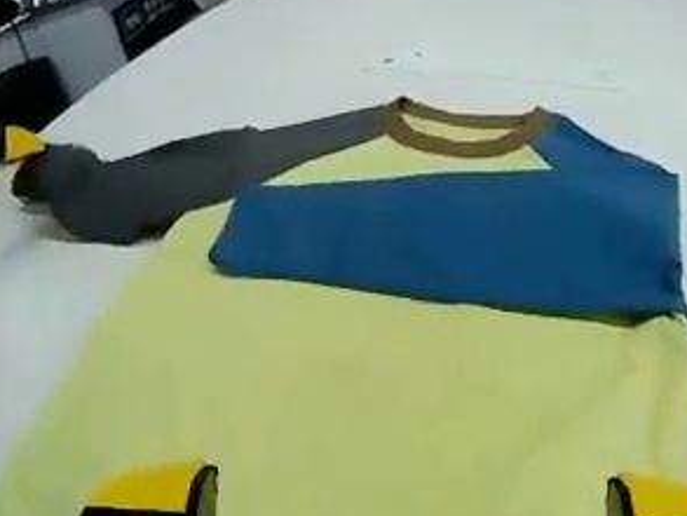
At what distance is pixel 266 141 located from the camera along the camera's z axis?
420 millimetres

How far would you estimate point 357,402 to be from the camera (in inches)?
9.22

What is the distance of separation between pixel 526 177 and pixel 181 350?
0.253 metres

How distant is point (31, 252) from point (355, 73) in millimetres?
373

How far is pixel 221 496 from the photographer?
0.210m

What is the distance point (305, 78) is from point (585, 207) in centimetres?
34.7

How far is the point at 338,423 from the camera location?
0.227m

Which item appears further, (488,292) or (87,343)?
(87,343)

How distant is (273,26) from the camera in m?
0.699

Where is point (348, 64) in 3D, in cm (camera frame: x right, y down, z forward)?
(0.2, -21.7, 52.8)

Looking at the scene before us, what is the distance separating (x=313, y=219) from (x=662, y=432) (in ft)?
0.810

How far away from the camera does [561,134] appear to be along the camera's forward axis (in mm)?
348

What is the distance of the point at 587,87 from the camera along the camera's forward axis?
0.416m

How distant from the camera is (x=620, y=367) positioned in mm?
214

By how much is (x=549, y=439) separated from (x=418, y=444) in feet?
0.197

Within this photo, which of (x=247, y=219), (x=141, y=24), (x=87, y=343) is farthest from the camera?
(x=141, y=24)

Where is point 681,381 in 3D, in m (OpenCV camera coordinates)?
(0.163, 0.062, 0.196)

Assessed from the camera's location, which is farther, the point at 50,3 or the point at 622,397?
the point at 50,3

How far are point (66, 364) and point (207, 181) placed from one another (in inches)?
7.08

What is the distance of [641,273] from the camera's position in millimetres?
243

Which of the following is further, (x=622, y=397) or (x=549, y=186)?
(x=549, y=186)

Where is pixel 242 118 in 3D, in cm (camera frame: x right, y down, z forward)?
(-10.3, -13.9, 47.8)

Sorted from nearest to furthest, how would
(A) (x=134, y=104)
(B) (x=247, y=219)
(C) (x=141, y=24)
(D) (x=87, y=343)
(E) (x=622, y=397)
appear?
(E) (x=622, y=397) < (D) (x=87, y=343) < (B) (x=247, y=219) < (A) (x=134, y=104) < (C) (x=141, y=24)
